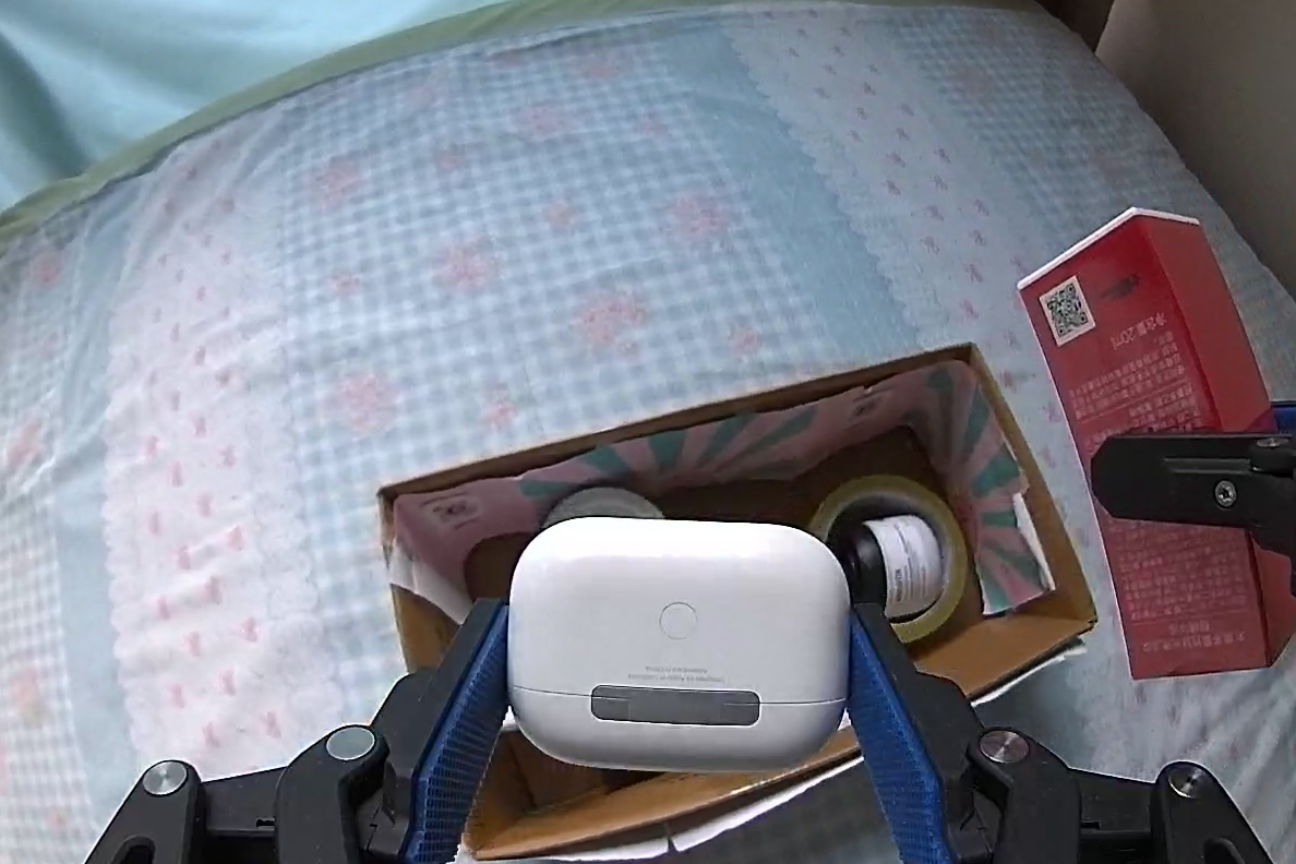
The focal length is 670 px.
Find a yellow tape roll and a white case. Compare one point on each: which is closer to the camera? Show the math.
Yellow tape roll: pixel (864, 499), depth ≈ 35.7 cm
White case: pixel (664, 646), depth ≈ 10.2 cm
Comparison: 10.2 < 35.7
Closer: white case
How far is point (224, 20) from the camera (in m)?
0.57
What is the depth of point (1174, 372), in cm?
11.1
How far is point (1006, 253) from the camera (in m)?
0.47
